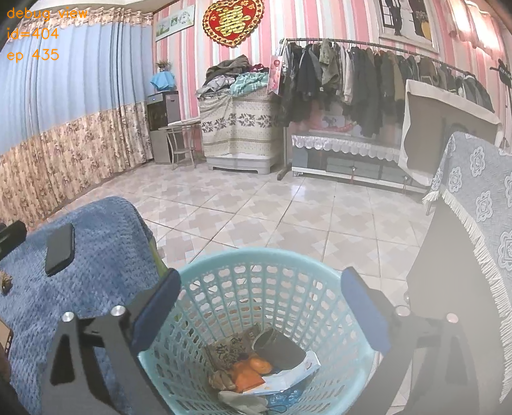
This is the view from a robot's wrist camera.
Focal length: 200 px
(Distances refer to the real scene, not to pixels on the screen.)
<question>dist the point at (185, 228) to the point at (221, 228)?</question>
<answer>0.23 m</answer>
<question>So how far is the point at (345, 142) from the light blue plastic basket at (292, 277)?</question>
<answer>1.66 m</answer>
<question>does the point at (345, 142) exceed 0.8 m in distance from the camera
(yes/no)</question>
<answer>yes</answer>
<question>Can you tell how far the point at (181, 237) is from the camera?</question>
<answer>1.14 m</answer>
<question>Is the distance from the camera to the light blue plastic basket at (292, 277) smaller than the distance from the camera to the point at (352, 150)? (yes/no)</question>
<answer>yes</answer>
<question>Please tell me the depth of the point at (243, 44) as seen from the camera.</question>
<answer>1.80 m</answer>
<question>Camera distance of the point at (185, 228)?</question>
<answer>1.23 m</answer>
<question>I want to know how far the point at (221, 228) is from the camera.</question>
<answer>1.22 m</answer>
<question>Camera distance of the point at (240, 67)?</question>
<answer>1.67 m</answer>
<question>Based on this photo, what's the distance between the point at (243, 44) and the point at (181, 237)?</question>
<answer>2.18 m</answer>
